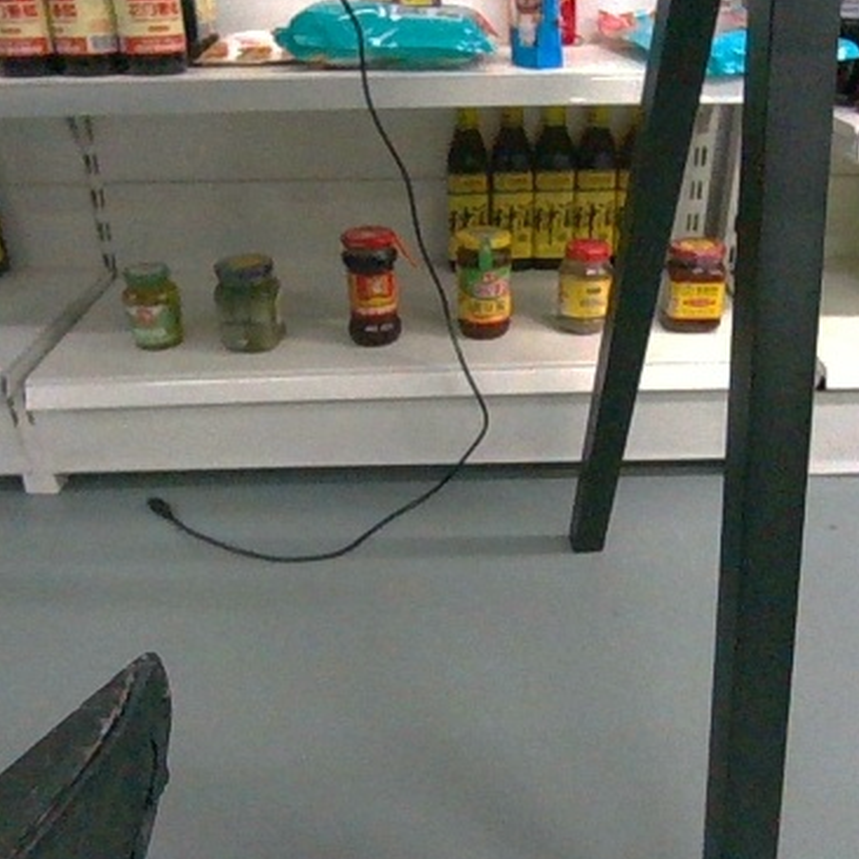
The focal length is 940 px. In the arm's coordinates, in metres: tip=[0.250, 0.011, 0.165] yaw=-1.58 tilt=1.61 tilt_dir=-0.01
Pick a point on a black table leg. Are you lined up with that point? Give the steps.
Black table leg: pixel (766, 472)
Going straight down, the gripper lands: below the image
Gap right in the image ≈ 0.143 m
Gap up in the image ≈ 0.371 m
Image right, in the arm's axes = (cos(yaw), sin(yaw)) = (cos(-1.58), sin(-1.58)) = (-0.009, -1.000)
Image up, in the arm's axes = (-sin(yaw), cos(yaw)) = (1.000, -0.009)
Move = gap right * image right + gap up * image up = 0.143 * (-0.009, -1.000) + 0.371 * (1.000, -0.009) = (0.370, -0.146) m
New position = tip + move = (0.250, 0.011) + (0.370, -0.146) = (0.620, -0.135) m
Distance to move = sqrt(0.370^2 + (-0.146)^2) = 0.398 m
Lined up (within 0.02 m)? 0.398 >= 0.02, so no
